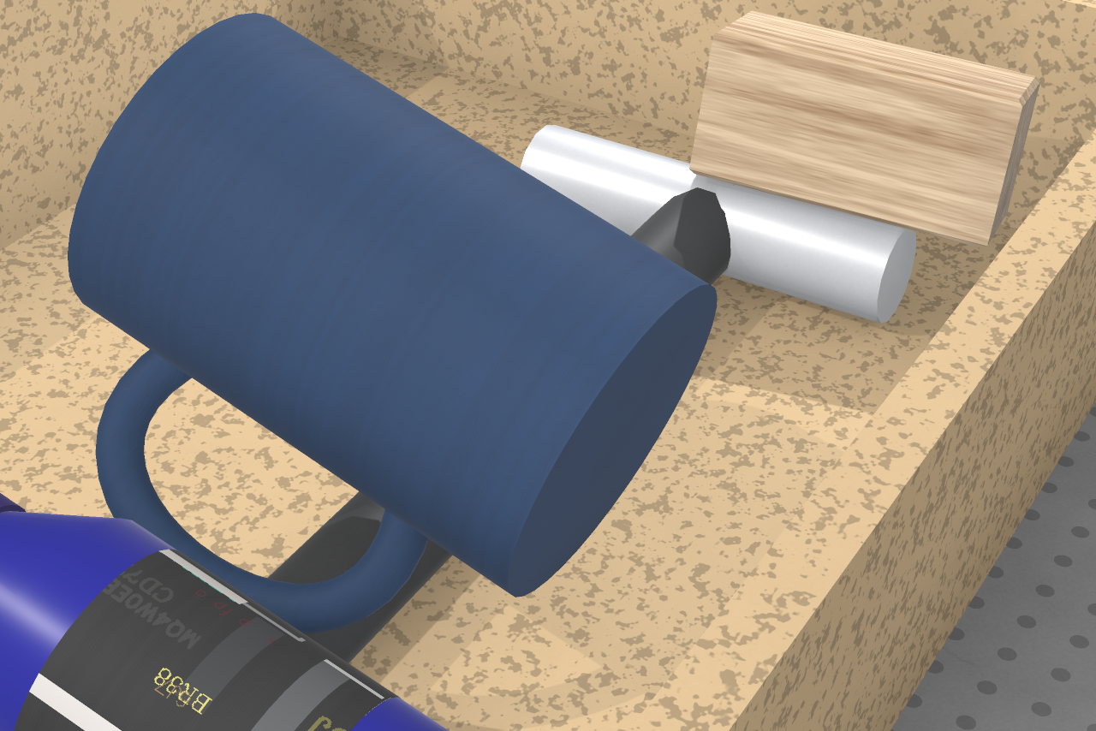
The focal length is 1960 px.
Input: what's the real distance the block seen at (863, 126) to the spot at (371, 642)
Output: About 19.2 centimeters.
Input: Determine whether the block seen at (863, 126) is positioned farther from the camera than the mug seen at (373, 314).
Output: yes
Input: Which is further off, the spot at (252, 662) or the spot at (371, 642)?
Output: the spot at (371, 642)
Input: What's the z-distance of the spot at (316, 502) from the camera?
Output: Estimated at 46.3 centimeters.
Input: What's the z-distance of the spot at (432, 504) from the camera?
Output: About 36.2 centimeters from the camera.
